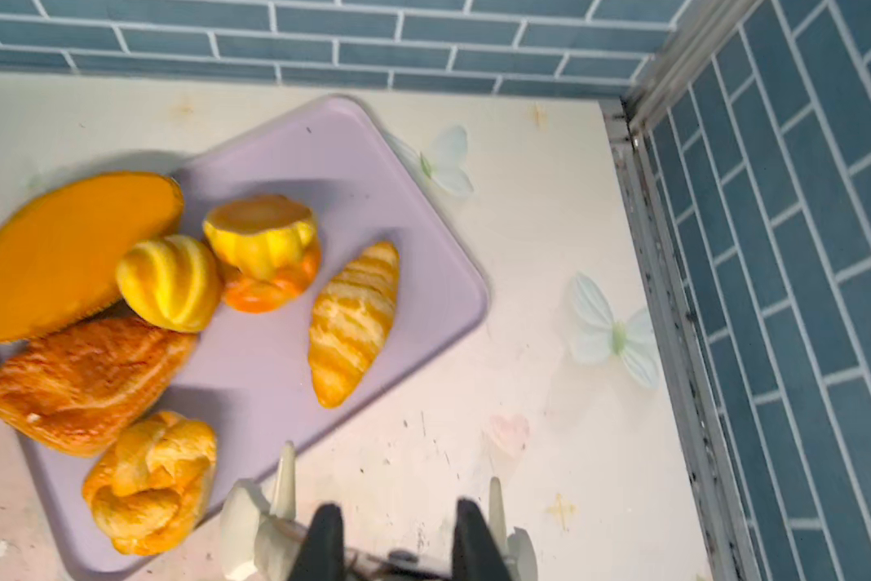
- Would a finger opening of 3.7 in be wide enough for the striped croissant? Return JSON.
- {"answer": true}
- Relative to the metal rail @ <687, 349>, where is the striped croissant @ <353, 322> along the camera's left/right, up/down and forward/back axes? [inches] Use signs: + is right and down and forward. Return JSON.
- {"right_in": -12.8, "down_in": -1.7, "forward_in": -4.0}
